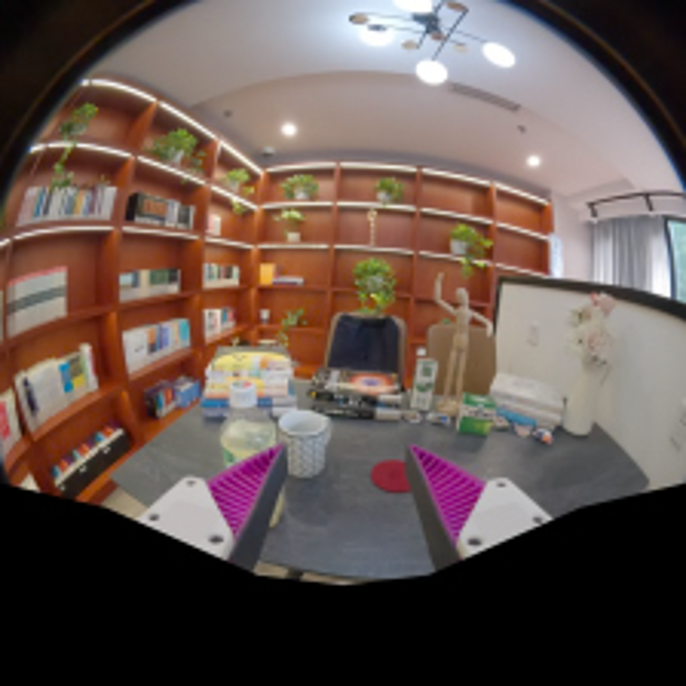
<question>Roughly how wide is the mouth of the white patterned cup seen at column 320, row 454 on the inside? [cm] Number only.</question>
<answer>6.9</answer>
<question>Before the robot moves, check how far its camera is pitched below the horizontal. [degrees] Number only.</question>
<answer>14</answer>
